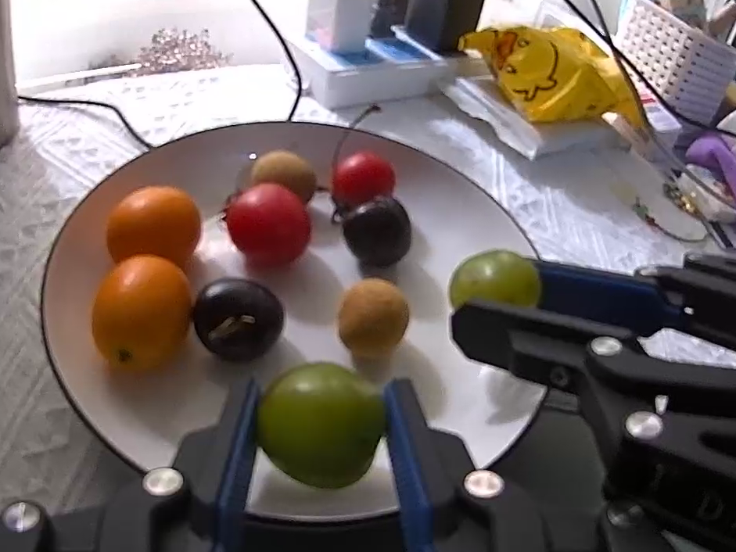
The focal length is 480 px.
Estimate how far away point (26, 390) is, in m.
0.140
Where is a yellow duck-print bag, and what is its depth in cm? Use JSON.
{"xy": [547, 74], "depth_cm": 25.8}
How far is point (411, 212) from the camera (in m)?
0.210
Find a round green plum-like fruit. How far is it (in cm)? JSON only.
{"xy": [318, 425], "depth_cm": 10.0}
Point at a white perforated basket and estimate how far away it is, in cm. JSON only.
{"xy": [676, 55], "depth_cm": 27.9}
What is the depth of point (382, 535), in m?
0.125
